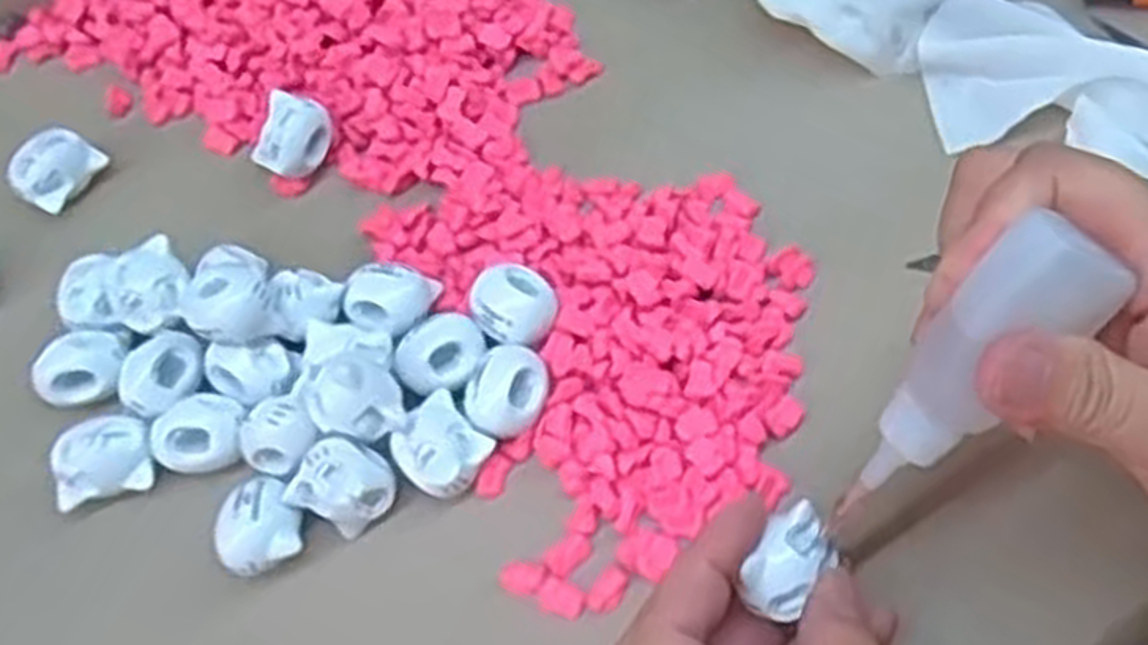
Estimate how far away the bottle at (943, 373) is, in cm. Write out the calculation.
Opposite edges: (836, 519), (1107, 249)
Real span ≈ 8.4 cm
Span in pixels = √((1107 - 836)² + (519 - 249)²) = 383 px
Focal length ≈ 1210 px
Depth = focal length × real span / span in pixels = 1210 × 8.4 / 383 = 26.5 cm
